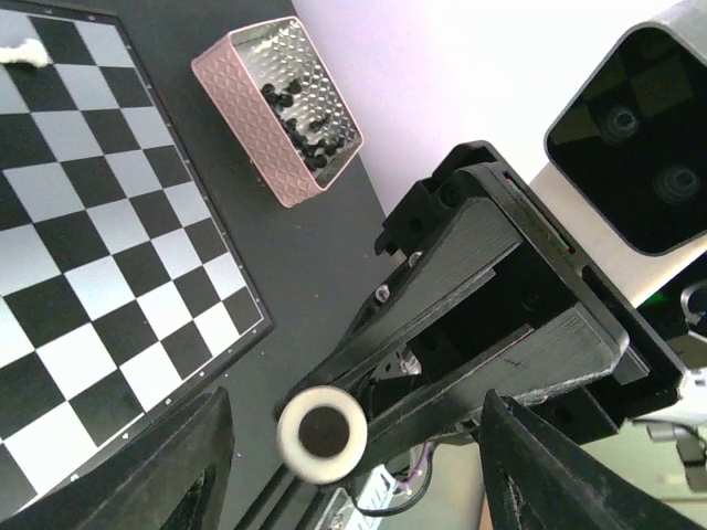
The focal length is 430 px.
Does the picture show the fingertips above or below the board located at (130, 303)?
In the picture, the fingertips are below the board located at (130, 303).
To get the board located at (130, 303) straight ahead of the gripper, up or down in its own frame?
You'd move down.
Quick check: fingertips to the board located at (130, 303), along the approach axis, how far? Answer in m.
Close to 0.163 m.
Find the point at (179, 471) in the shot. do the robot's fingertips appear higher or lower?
The robot's fingertips are higher in the shot.
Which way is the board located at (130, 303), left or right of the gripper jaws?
Looks like left.
